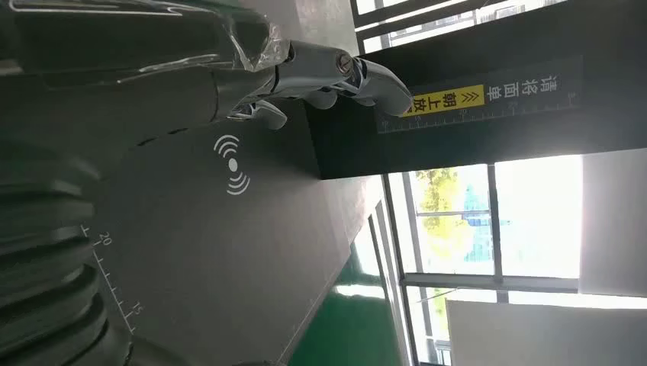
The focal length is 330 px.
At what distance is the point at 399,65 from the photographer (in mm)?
372
